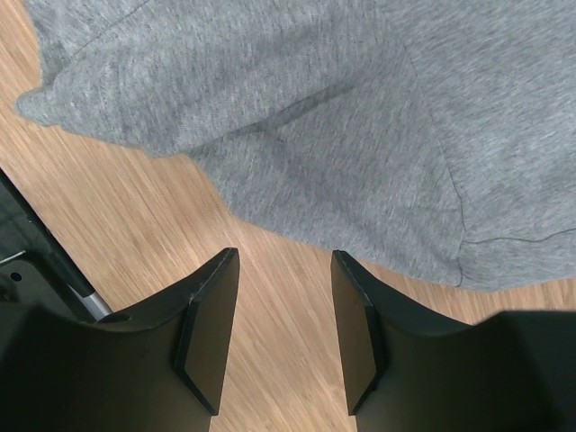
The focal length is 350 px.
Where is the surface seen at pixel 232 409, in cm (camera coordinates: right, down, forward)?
(-4.4, 14.9, 26.9)

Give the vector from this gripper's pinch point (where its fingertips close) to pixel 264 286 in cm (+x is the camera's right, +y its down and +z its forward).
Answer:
(-1.4, 2.8, 8.0)

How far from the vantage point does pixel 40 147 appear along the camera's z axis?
0.192 meters

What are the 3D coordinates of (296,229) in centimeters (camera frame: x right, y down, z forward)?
(0.4, 0.8, 20.7)

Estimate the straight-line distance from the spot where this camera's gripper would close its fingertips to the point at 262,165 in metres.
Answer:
0.060

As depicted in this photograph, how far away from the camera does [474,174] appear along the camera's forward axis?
0.205 meters

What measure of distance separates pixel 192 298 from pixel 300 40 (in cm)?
13.4

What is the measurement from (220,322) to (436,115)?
0.159 metres

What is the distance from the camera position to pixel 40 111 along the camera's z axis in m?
0.144

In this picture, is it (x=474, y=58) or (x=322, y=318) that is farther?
(x=322, y=318)

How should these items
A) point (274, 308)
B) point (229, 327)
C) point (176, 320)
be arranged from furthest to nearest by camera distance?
1. point (274, 308)
2. point (229, 327)
3. point (176, 320)

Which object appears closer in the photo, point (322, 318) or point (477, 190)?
point (477, 190)

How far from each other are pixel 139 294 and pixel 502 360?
0.752 ft

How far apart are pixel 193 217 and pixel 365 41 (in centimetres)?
13.4

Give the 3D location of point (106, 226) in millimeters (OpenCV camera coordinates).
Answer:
(-110, 6, 210)

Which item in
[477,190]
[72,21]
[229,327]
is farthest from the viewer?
[477,190]

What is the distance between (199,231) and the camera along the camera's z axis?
21.4 centimetres

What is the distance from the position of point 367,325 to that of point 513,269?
0.580ft

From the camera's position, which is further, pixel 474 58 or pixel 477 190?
pixel 477 190

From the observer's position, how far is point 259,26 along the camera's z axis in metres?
0.157

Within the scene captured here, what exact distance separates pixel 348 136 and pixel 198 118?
81mm

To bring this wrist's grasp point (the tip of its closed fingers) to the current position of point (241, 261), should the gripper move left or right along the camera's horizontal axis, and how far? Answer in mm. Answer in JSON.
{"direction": "left", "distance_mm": 27}

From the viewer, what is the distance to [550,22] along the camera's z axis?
178 mm

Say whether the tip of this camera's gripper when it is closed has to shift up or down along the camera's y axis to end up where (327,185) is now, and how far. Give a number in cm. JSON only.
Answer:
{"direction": "up", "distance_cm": 3.5}

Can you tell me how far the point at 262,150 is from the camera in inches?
7.34

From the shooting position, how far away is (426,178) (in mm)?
204

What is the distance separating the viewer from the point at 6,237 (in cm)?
20.9
